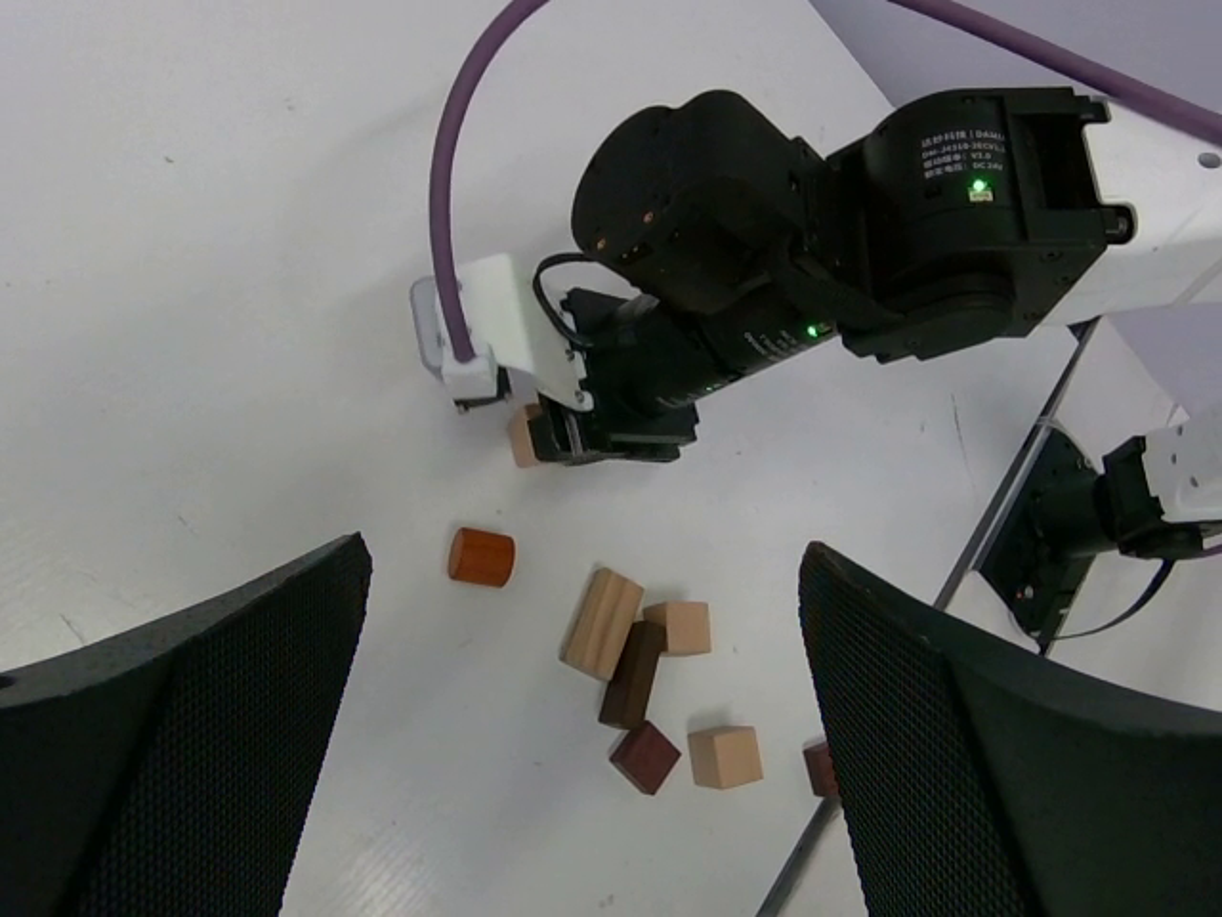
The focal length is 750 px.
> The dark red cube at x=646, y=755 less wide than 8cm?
yes
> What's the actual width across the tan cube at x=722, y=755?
That'd be about 4.1cm.
